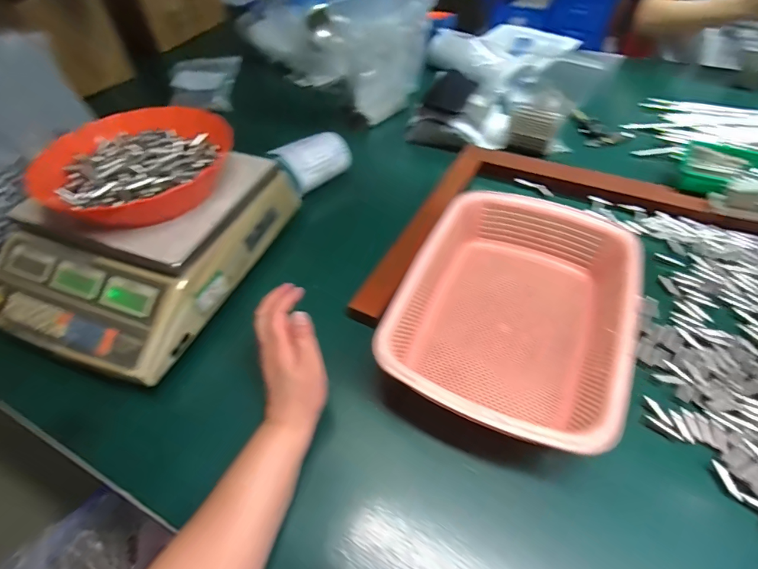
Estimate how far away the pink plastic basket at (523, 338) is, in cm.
42.9
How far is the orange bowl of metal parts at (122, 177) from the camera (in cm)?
48.0
